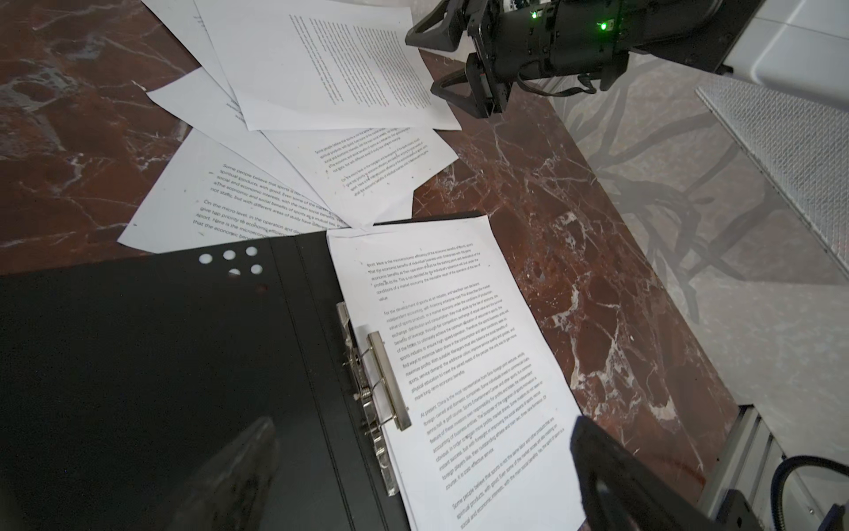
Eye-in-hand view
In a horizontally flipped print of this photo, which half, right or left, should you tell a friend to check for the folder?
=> right
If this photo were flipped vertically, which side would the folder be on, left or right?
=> left
